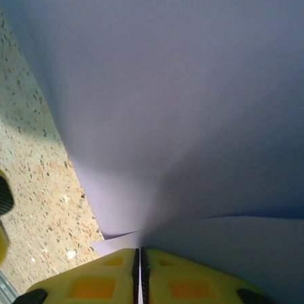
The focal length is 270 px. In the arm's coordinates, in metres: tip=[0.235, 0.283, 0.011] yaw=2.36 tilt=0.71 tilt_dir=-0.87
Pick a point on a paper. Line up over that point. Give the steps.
Paper: at (203, 98)
Where the gripper would land: (148, 254)
Offset right in the image: about 0.016 m
Offset up in the image: about 0.057 m
Image right, in the arm's axes = (cos(yaw), sin(yaw)) = (cos(2.36), sin(2.36)) = (-0.710, 0.704)
Image up, in the arm's axes = (-sin(yaw), cos(yaw)) = (-0.704, -0.710)
Move = offset right * image right + offset up * image up = 0.016 * (-0.710, 0.704) + 0.057 * (-0.704, -0.710) = (-0.051, -0.029) m
Target = tip + move = (0.235, 0.283) + (-0.051, -0.029) = (0.184, 0.254) m
Distance to move = sqrt((-0.051)^2 + (-0.029)^2) = 0.059 m
Lined up already (within 0.02 m)? 0.059 >= 0.02, so no
